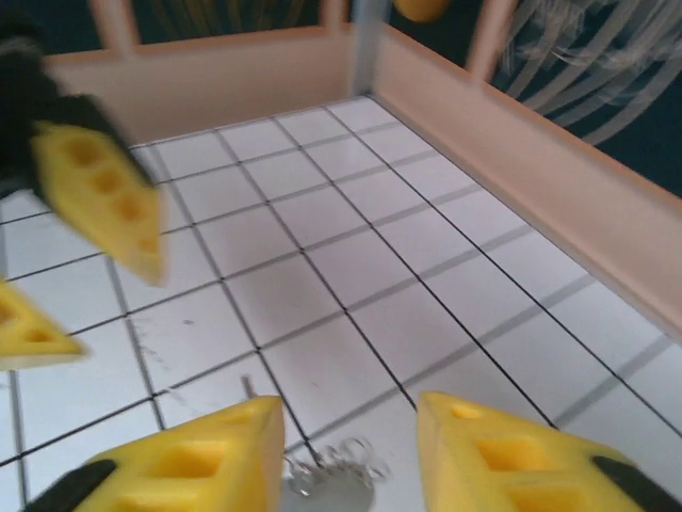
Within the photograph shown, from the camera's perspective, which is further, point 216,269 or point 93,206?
point 216,269

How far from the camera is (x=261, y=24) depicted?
26.80 inches

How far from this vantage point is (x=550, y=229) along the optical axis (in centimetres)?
57.4

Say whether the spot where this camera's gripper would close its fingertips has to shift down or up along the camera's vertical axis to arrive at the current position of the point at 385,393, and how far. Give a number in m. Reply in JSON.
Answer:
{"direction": "down", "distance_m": 0.088}

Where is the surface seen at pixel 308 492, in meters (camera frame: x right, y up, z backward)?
(-0.025, -0.181, -0.327)

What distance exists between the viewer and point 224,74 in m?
0.70

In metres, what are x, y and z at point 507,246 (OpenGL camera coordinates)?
(0.215, 0.017, -0.539)

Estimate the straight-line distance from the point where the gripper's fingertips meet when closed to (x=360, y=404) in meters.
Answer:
0.30

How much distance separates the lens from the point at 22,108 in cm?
13.9

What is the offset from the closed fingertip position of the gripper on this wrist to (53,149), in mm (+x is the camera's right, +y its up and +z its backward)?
(-101, 72, -50)

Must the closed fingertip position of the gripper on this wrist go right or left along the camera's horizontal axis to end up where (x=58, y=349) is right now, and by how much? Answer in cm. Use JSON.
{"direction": "left", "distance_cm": 9.3}

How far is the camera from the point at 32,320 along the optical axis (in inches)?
5.15

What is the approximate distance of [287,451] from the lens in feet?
1.14

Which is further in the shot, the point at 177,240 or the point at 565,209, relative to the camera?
the point at 565,209

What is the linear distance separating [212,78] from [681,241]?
0.69m

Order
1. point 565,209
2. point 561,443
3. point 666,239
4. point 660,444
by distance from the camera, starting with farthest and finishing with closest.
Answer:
point 565,209 > point 666,239 > point 660,444 > point 561,443

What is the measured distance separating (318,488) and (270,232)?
11.71 inches

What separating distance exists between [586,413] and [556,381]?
0.04 meters

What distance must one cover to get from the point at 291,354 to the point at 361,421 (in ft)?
0.30

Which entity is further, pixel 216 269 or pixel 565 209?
pixel 565 209

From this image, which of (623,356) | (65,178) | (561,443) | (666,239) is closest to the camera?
(561,443)

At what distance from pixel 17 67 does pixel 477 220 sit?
0.52 meters

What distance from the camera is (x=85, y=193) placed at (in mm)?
148

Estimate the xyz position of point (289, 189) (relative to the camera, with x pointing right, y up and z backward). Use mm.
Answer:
(-71, 98, -584)

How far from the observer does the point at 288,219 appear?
542mm

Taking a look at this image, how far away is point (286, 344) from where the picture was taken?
0.42m

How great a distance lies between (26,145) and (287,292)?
32.7 centimetres
